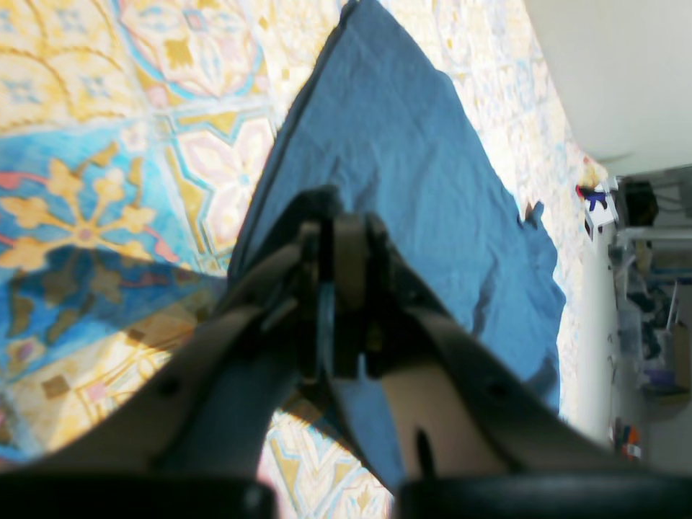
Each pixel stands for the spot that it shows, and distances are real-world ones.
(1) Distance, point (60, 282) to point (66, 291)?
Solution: 0.5 centimeters
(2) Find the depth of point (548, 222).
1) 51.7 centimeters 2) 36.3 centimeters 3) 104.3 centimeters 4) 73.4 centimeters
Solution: 4
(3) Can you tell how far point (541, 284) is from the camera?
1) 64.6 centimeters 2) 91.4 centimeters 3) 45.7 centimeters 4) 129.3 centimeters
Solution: 1
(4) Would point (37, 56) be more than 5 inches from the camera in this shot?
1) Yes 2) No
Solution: 1
